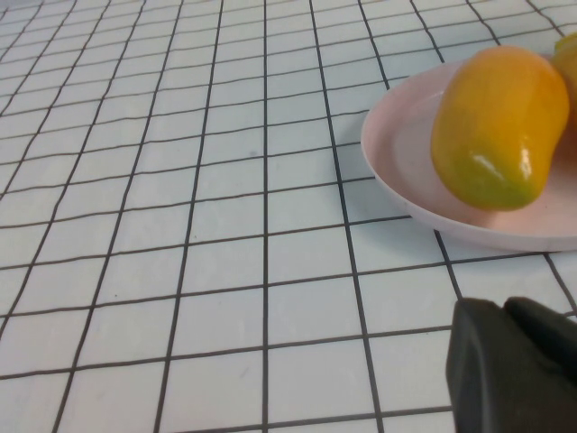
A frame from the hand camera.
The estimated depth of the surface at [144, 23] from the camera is 61.0 cm.
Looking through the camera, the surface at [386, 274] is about 27.8 cm away.
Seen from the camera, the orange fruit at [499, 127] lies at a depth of 26.2 cm.
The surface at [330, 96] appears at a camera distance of 42.0 cm.
